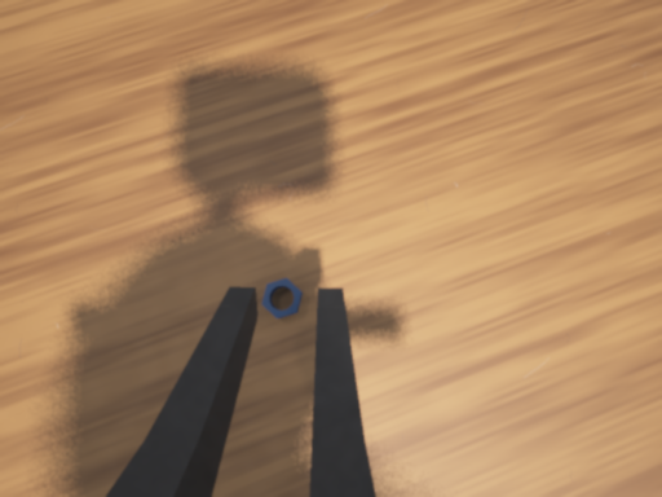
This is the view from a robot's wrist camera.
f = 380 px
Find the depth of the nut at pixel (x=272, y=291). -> 5.4 inches or so.
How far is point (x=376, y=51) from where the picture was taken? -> Estimated at 6.4 inches.
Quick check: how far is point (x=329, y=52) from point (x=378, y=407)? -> I get 5.7 inches.
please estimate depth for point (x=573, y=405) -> Somewhere near 5.3 inches.
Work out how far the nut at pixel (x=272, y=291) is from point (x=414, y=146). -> Approximately 3.2 inches.
